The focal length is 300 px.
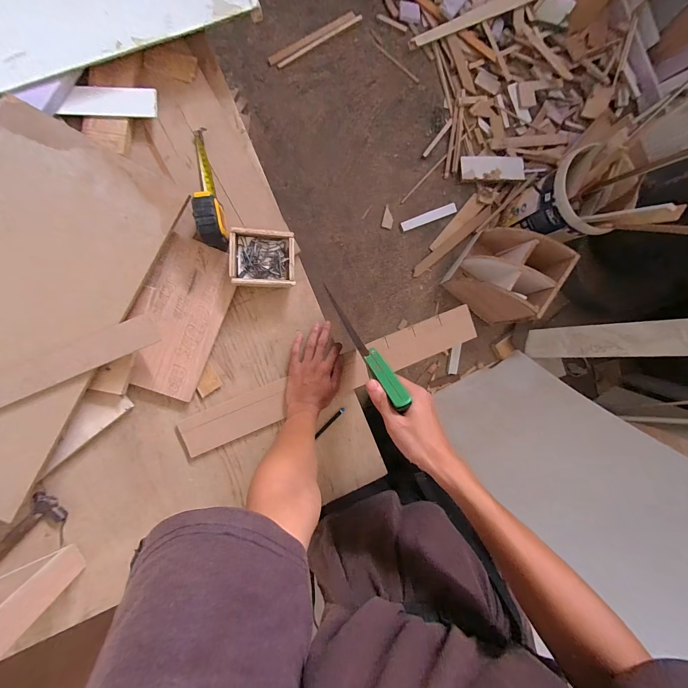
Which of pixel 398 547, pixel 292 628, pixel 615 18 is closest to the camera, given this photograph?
pixel 292 628

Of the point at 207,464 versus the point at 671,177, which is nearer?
the point at 207,464

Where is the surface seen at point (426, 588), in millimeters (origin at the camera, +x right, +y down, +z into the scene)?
(105, 312, 388)

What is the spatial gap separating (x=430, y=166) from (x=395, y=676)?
62.42 inches

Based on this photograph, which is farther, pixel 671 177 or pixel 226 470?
pixel 671 177

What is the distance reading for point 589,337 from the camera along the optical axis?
128.7 centimetres

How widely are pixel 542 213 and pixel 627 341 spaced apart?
0.595m

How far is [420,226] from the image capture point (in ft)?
4.574

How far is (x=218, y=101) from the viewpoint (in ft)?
1.824

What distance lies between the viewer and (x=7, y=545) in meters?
0.519

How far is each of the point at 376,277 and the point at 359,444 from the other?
0.910m

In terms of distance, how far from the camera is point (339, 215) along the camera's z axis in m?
1.338

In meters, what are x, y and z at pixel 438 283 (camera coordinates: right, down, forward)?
(0.432, -0.277, 1.396)

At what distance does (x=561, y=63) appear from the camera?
133.8cm

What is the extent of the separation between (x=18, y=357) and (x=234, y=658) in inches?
21.73

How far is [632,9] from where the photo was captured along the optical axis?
124.5cm

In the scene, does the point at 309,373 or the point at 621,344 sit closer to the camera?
the point at 309,373

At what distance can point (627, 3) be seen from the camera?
1.240m

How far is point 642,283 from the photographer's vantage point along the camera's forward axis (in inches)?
53.71

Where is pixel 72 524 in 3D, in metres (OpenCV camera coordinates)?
(-0.486, 0.324, 0.545)

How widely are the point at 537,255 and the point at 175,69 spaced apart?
1196 millimetres

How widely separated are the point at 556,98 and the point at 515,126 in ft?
0.733

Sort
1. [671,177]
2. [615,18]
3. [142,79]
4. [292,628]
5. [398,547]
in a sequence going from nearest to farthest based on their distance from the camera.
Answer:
[292,628]
[398,547]
[142,79]
[671,177]
[615,18]
